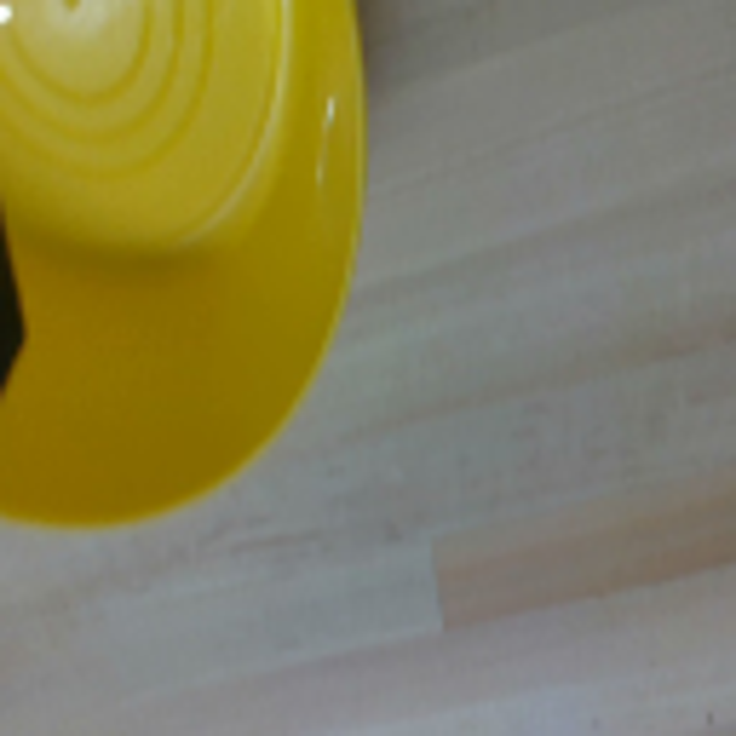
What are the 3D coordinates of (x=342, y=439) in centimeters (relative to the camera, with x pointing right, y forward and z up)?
(-0.8, 20.7, -1.6)

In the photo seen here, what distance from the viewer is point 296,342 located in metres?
0.146

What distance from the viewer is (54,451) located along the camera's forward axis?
152mm

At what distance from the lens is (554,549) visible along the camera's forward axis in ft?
0.764

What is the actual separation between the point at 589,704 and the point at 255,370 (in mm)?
190

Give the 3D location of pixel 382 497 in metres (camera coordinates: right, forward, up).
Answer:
(0.004, 0.219, -0.030)

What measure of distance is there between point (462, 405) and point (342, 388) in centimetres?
3.5

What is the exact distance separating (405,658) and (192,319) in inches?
5.43

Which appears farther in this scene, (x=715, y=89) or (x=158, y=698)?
(x=158, y=698)

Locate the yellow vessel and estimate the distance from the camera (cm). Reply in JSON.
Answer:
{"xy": [158, 261], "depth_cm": 17.1}

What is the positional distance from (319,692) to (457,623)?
0.188ft

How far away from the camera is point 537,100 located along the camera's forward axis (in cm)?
16.0

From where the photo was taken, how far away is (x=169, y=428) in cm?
15.4

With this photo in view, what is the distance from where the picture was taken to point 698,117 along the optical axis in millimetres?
163

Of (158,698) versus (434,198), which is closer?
(434,198)

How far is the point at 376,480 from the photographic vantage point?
0.708 feet

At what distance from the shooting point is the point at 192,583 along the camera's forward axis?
0.236 metres
